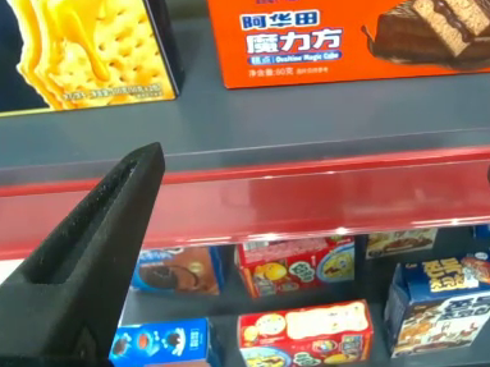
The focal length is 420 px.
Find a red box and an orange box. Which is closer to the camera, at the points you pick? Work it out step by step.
Red box: pixel (314, 335), depth ≈ 43.9 cm
Orange box: pixel (328, 14), depth ≈ 19.9 cm
Depths: 19.9 < 43.9
Closer: orange box
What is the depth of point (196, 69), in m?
0.238
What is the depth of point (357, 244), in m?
0.528
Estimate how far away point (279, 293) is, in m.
0.539
